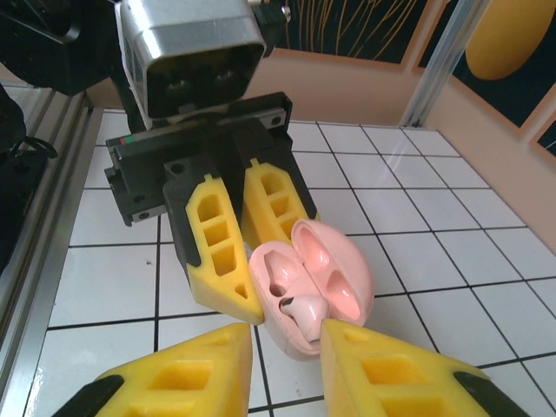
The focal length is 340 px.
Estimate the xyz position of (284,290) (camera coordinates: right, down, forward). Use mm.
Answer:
(3, 31, 136)

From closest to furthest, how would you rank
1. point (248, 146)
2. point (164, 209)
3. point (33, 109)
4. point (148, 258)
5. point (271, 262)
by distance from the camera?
point (271, 262) → point (248, 146) → point (164, 209) → point (148, 258) → point (33, 109)

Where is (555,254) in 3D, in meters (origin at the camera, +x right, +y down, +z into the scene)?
(0.447, 0.068, 0.546)

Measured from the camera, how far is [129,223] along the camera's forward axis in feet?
0.631

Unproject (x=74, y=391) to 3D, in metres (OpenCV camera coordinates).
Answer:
(-0.174, 0.153, 0.290)

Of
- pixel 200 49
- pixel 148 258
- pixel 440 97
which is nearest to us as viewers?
pixel 200 49

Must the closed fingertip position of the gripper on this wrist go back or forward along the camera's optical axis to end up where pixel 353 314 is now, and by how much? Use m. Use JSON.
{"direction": "forward", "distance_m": 0.033}

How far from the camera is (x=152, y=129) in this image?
0.163 metres

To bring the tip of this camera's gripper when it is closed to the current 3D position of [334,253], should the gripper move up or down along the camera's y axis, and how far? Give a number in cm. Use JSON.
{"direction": "up", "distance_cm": 1.9}

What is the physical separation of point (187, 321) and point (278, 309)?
10.04 inches

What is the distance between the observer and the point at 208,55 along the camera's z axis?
0.106m

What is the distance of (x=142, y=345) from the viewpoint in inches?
12.90

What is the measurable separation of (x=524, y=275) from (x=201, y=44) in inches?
22.39

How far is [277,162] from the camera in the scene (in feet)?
0.537

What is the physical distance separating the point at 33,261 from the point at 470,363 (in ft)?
1.627

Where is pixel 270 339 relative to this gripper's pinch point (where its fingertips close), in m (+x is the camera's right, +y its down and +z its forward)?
(-0.010, 0.098, 0.264)

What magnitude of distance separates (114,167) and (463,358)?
40.6cm

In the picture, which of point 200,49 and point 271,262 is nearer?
point 200,49

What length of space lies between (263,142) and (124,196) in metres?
0.075

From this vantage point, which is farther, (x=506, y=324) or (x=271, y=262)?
(x=506, y=324)

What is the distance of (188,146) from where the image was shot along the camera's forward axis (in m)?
0.158

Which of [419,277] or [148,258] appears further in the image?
[419,277]

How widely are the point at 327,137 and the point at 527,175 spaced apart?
1.163ft

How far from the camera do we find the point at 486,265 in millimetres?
498

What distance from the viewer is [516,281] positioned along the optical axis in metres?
0.485

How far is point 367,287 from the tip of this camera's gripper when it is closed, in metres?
0.044

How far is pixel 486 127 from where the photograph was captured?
2.181 ft
